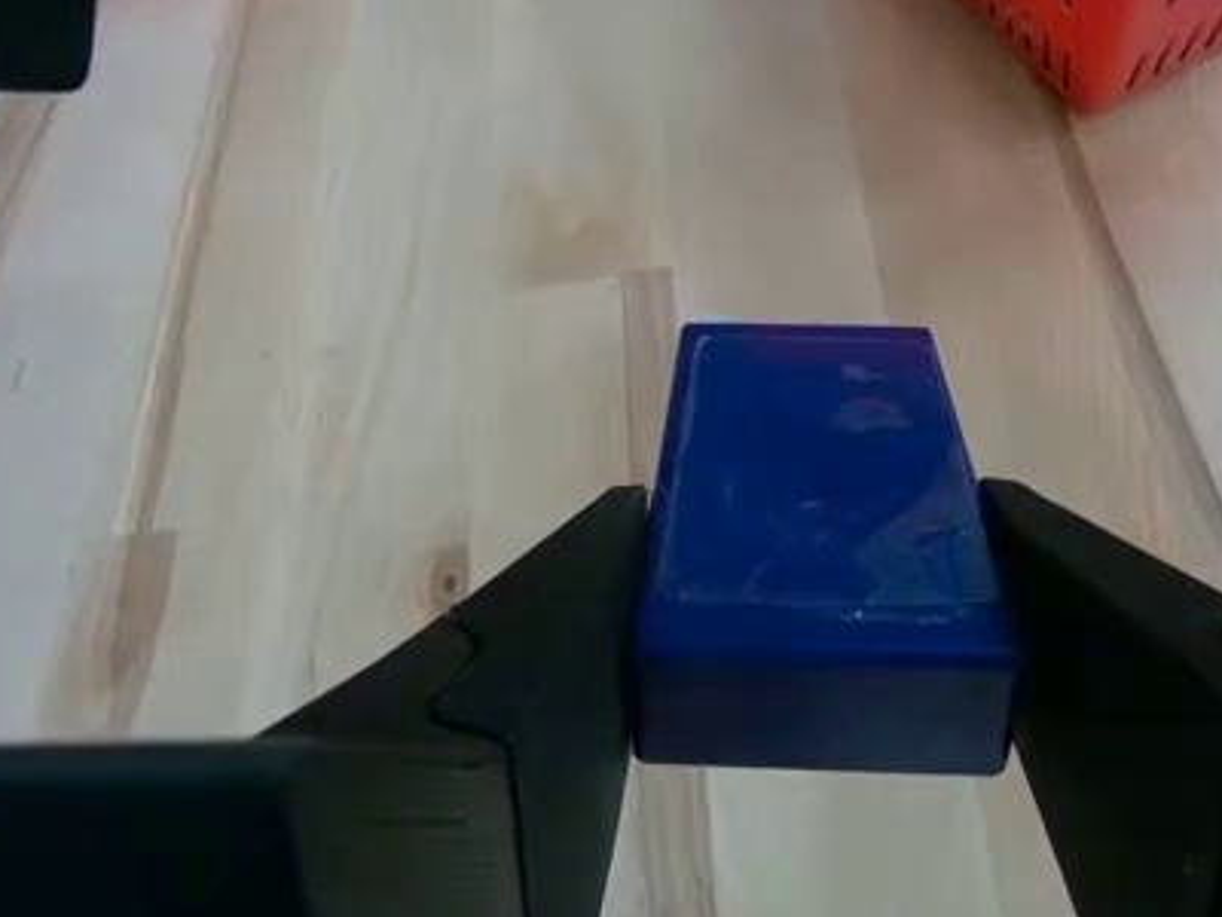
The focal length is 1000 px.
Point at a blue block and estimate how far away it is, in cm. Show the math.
Position in the image: (826, 631)
Opposite edges: (650, 544), (983, 551)
Apparent size = √((983 − 650)² + (551 − 544)²) = 333 px
Real size ≈ 3.1 cm
Distance from the camera = focal length × real size ÷ apparent size = 1000 × 3.1 ÷ 333 = 9.3 cm
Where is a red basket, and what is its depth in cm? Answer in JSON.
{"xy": [1113, 7], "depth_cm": 19.1}
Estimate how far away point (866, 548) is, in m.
0.09
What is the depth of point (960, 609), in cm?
8.6
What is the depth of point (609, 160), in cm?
24.1
